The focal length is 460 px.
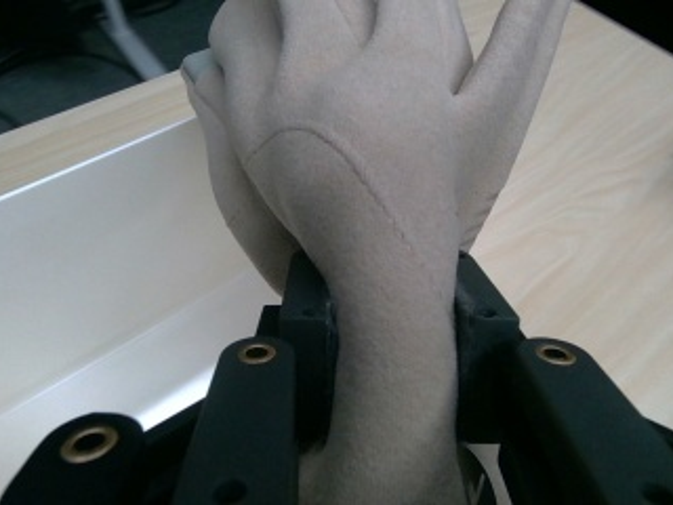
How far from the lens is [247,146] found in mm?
108

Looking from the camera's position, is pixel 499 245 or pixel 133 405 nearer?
pixel 133 405

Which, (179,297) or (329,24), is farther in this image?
(179,297)

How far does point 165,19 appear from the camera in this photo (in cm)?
162.6

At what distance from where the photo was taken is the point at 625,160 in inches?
16.92

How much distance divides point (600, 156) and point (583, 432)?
0.450 metres

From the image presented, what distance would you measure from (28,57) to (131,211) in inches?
59.98

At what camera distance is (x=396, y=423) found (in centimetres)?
7.8

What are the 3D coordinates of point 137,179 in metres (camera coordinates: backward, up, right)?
(-0.230, 0.037, -0.100)

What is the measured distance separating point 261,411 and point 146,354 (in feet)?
0.878

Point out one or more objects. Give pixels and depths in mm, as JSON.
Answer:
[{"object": "glove", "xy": [388, 243], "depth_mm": 86}]

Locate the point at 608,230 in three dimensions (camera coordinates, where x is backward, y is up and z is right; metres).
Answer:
(-0.382, 0.019, 0.230)

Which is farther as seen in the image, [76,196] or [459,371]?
[76,196]

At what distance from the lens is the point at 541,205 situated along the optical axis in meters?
0.391

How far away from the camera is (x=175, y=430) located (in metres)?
0.068

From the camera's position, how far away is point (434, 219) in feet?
0.299

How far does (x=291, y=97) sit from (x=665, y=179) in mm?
452

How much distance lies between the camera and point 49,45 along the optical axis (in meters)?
1.415
